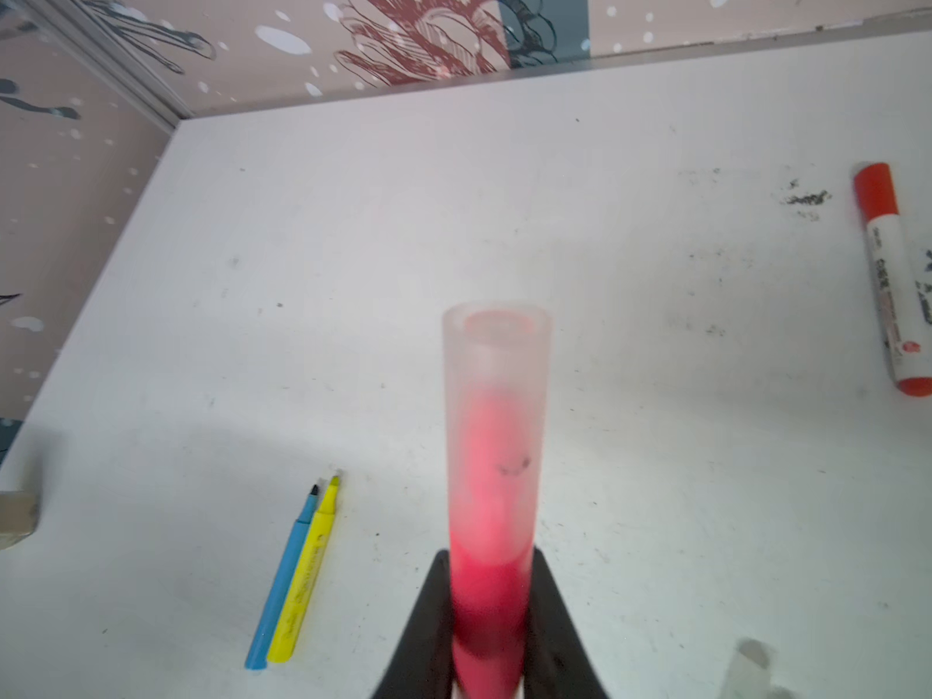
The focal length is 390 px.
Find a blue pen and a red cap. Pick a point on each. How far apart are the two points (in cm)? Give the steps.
Blue pen: at (263, 636), depth ~ 28.1 cm
Red cap: at (872, 180), depth ~ 25.9 cm
Difference across the image ~ 51.1 cm
Depth difference = 28.1 - 25.9 = 2.2 cm
Distance = sqrt(difference across the image**2 + depth difference**2) = sqrt(51.1**2 + 2.2**2) = 51.1 cm
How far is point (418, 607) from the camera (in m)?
0.07
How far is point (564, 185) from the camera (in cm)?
34.5
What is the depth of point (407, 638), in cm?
6.3
